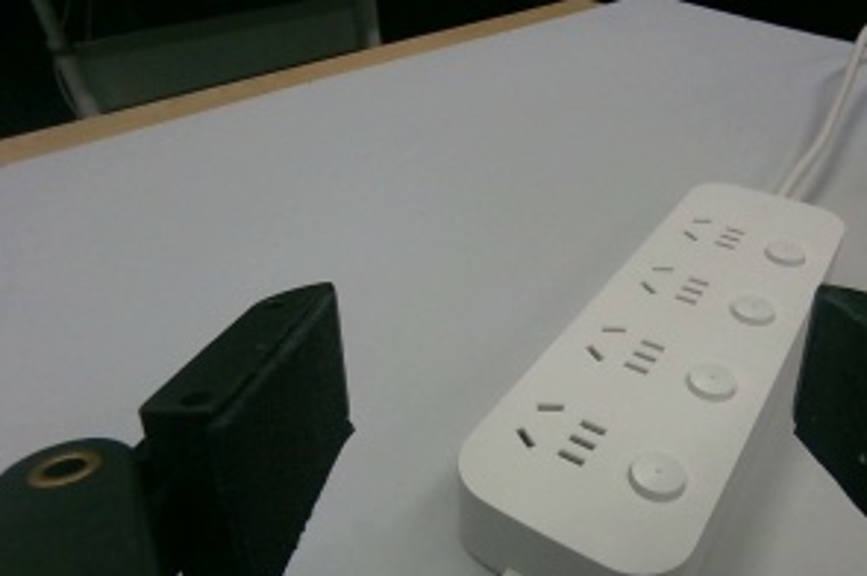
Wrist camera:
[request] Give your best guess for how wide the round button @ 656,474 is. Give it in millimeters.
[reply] 15
